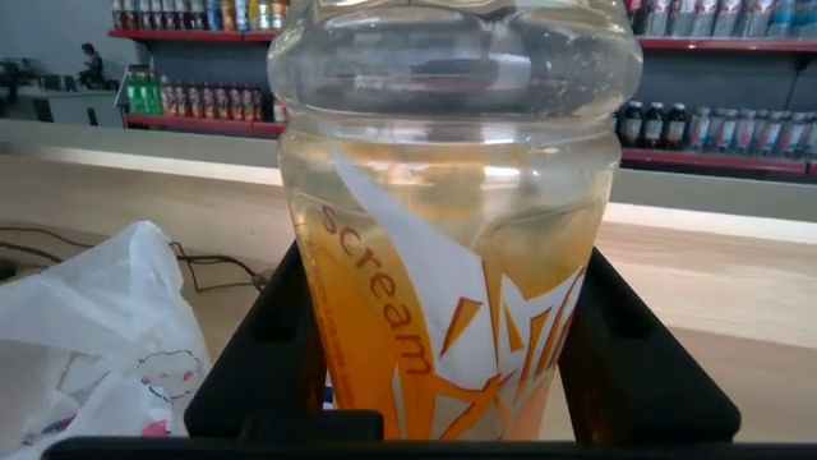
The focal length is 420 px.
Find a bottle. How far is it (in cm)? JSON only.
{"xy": [654, 119], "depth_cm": 154.3}
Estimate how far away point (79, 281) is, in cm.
36.9
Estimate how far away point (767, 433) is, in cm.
35.5
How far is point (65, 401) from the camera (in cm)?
32.1
